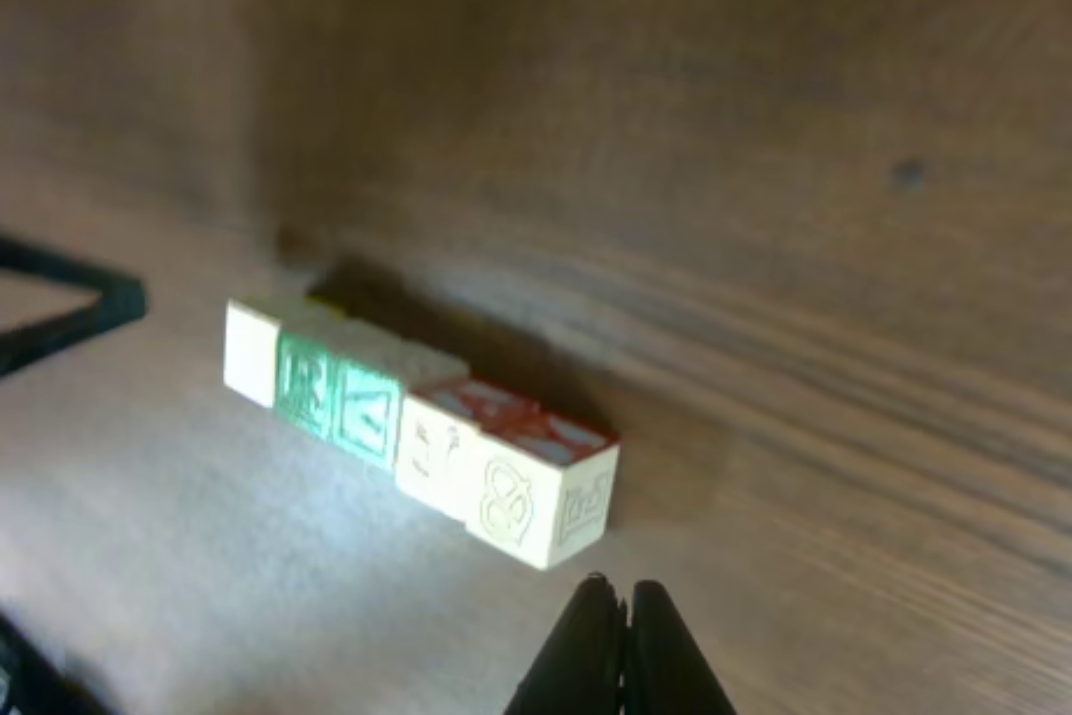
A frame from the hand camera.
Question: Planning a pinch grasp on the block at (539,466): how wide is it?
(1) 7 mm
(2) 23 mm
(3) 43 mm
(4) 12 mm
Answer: (3)

